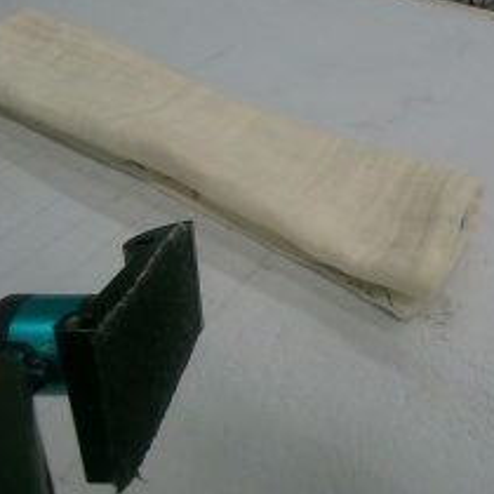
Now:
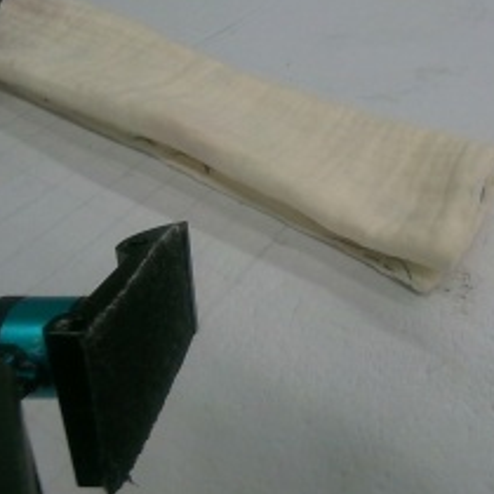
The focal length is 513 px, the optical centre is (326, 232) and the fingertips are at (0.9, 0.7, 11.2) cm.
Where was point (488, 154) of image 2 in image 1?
[468, 183]
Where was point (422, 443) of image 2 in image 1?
[399, 468]
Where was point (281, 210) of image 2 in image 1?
[267, 236]
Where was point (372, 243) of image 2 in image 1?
[355, 270]
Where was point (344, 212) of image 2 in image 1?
[328, 239]
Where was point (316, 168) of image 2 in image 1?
[302, 195]
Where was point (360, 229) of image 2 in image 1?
[343, 256]
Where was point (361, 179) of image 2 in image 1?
[345, 207]
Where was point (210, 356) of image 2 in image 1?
[194, 381]
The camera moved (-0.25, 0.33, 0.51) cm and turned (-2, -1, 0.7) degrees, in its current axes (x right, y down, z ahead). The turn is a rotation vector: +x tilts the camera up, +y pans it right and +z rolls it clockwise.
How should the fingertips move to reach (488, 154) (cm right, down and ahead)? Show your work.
Match in image 1: (468, 183)
Lens distortion: small
With the camera's turn undone = (468, 183) rotated by (2, 1, -0.7) degrees = (478, 163)
Shift in x = 478 - 488 = -10 px
Pixels from centre = 478 - 326 = 152 px
Depth = (focal length × move right - pixels from centre × move ahead) / shift = (513 × (-0.25) - 152 × 0.51) / (-10) = (-128.25 - 77.52) / (-10) = -205.77 / (-10) = 20.6 cm
Right of the camera = (x - centre x) × depth / focal length = (488 - 326) × 20.6 / 513 = 6.5 cm
Down from the camera = (y - centre y) × depth / focal length = (154 - 232) × 20.6 / 513 = -3.1 cm
Offset = (right, down, depth) - fingertips = (6.5, -3.1, 20.6) - (0.9, 0.7, 11.2) = (5.6, -3.8, 9.4) cm
Between the fingers? no
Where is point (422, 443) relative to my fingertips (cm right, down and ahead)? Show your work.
Match in image 1: (399, 468)
Lens distortion: small
With the camera's turn undone = (399, 468) rotated by (2, 1, -0.7) degrees = (410, 446)
Shift in x = 410 - 422 = -12 px
Pixels from centre = 410 - 326 = 84 px
Depth = (focal length × move right - pixels from centre × move ahead) / shift = (513 × (-0.25) - 84 × 0.51) / (-12) = (-128.25 - 42.84) / (-12) = -171.09 / (-12) = 14.3 cm
Right of the camera = (x - centre x) × depth / focal length = (422 - 326) × 14.3 / 513 = 2.7 cm
Down from the camera = (y - centre y) × depth / focal length = (443 - 232) × 14.3 / 513 = 5.9 cm
Offset = (right, down, depth) - fingertips = (2.7, 5.9, 14.3) - (0.9, 0.7, 11.2) = (1.8, 5.2, 3.1) cm
Between the fingers? no
